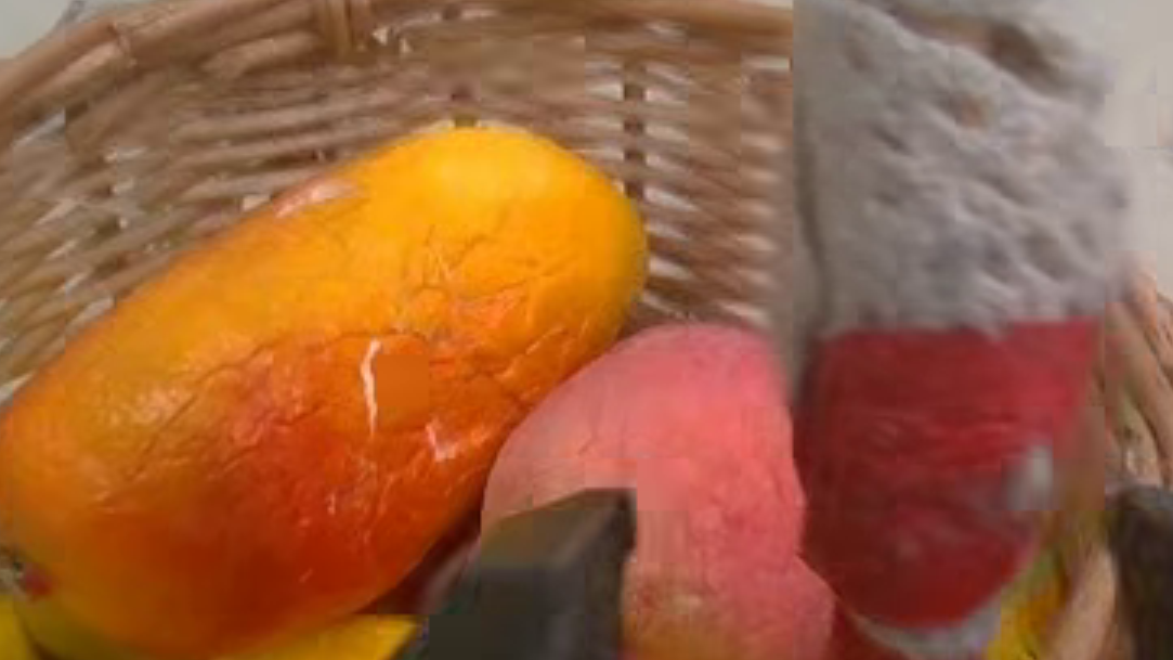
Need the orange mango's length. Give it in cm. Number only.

10.9

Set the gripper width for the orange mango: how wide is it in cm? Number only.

5.7

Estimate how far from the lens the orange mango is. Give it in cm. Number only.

18.2

